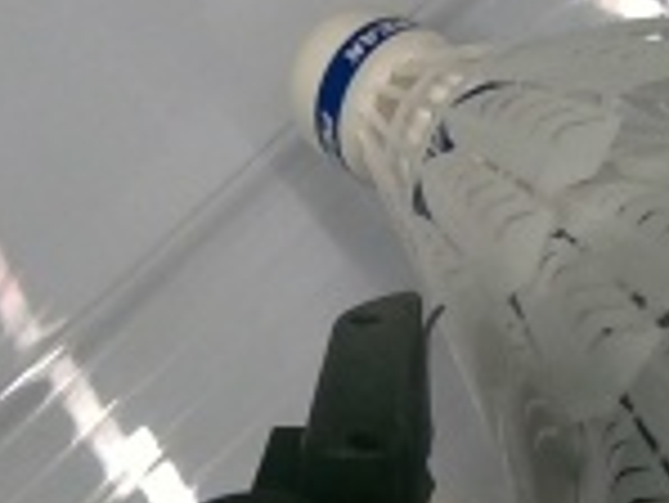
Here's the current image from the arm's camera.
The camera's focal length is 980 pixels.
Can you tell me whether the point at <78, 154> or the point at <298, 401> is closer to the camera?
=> The point at <298, 401> sits closer.
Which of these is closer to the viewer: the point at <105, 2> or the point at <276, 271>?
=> The point at <276, 271>, by the look of it.
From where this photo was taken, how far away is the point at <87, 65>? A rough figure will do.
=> That's 8 inches.
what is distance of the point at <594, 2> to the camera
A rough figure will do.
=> Roughly 7 inches.
